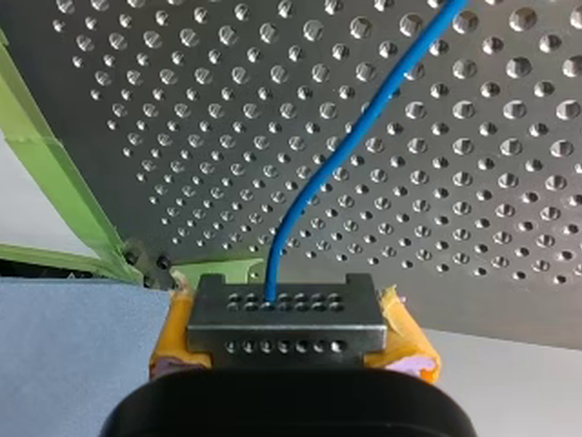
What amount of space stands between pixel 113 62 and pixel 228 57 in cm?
6.8

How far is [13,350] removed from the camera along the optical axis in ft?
1.835

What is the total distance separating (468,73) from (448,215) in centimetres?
8.4

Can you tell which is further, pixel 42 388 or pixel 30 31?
pixel 42 388

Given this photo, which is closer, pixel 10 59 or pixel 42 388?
pixel 10 59

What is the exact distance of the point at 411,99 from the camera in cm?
24.6

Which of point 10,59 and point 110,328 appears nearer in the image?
point 10,59

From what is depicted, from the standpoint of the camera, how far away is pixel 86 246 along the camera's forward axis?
44.1 cm

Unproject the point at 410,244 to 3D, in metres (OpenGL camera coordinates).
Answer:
(0.068, -0.015, -0.317)

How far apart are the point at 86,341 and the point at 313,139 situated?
360mm

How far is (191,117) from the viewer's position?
293 mm

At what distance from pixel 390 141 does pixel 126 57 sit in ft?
0.451

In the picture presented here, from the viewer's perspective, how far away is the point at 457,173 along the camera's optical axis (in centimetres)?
27.0

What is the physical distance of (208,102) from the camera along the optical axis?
28.2cm

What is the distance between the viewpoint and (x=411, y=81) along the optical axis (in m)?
0.239

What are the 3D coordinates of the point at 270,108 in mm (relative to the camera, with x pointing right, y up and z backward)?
(-10, 54, -273)

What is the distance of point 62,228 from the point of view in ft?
1.399
